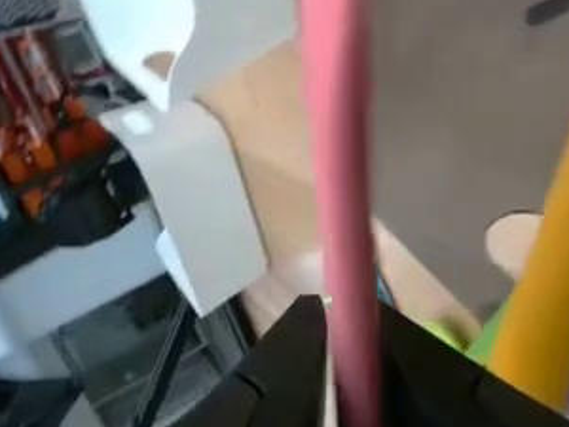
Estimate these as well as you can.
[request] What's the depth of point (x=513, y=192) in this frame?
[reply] around 23.4 cm
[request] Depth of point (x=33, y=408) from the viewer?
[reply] around 35.4 cm
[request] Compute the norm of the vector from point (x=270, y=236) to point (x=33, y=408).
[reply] around 27.4 cm
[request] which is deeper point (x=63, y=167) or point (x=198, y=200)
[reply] point (x=63, y=167)
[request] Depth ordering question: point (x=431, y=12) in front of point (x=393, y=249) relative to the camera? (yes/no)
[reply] yes
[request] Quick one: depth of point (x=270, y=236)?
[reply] around 57.4 cm
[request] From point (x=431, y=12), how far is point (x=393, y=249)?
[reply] around 15.4 cm
